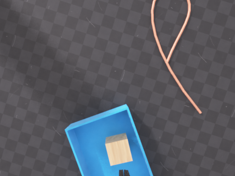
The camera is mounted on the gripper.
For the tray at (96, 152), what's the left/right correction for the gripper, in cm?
Left by 3.0 cm.

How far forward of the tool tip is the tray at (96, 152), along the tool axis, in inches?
3.5 in.

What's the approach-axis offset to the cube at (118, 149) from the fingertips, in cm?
6.1 cm.

